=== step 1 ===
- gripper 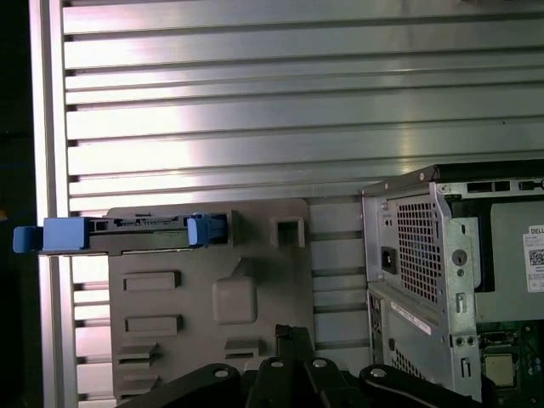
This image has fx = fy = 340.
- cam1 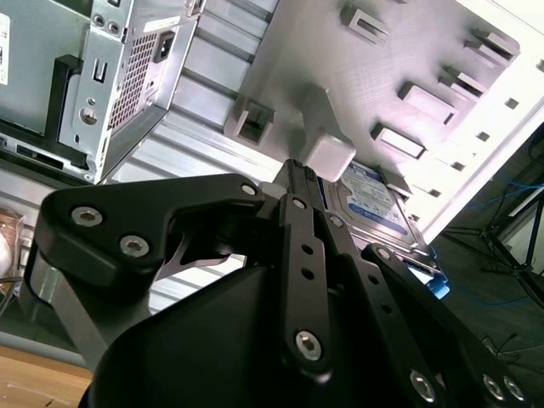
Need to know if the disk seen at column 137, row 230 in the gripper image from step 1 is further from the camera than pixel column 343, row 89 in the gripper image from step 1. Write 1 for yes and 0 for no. 0
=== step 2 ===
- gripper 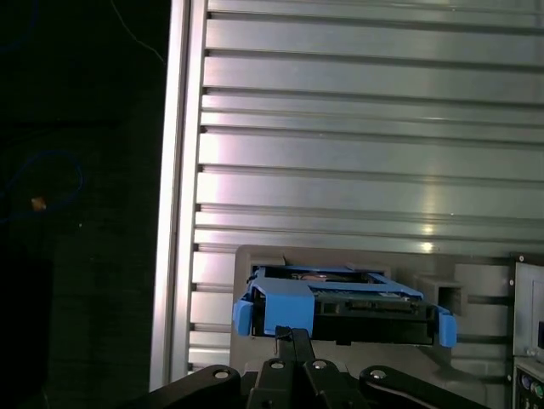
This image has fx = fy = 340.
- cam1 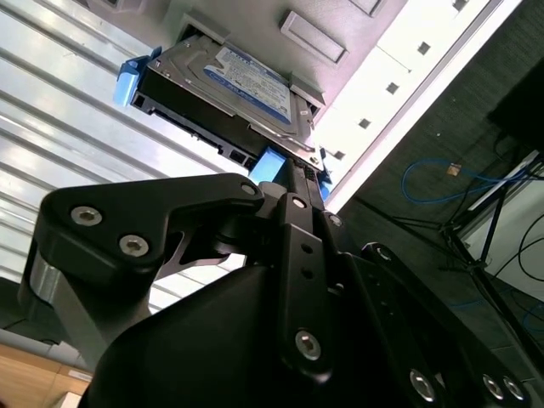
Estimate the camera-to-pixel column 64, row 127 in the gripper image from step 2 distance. Maybe 117.0cm.
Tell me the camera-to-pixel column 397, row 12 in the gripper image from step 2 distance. 34.5cm or so.
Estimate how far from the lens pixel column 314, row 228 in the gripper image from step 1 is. Roughly 37.1cm.
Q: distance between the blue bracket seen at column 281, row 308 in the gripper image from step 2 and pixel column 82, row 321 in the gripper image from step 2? Roughly 121.6cm.
